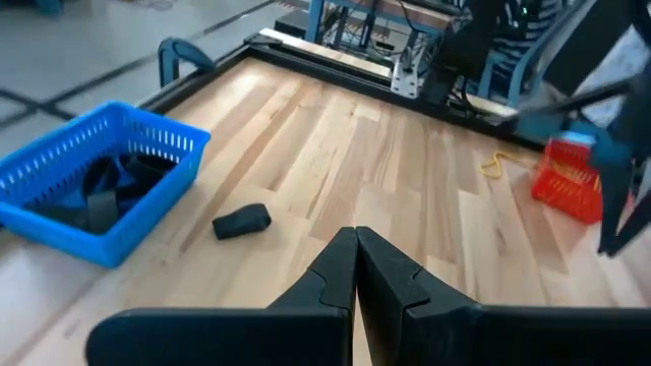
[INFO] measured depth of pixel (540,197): 48cm.
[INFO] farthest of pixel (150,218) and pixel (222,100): Pixel (222,100).
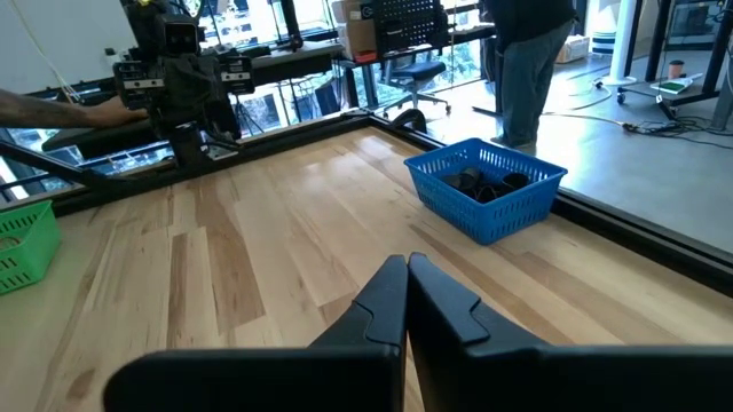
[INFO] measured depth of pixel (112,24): 259cm.
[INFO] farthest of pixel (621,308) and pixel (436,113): Pixel (436,113).
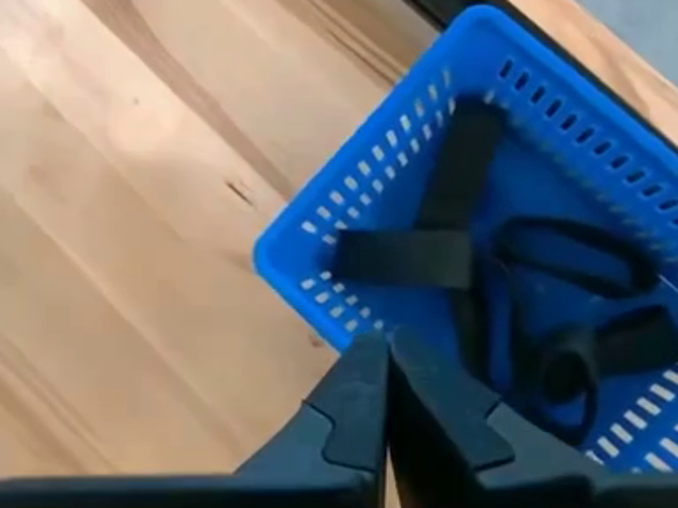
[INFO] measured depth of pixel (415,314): 23cm.
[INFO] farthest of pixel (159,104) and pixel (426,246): Pixel (159,104).
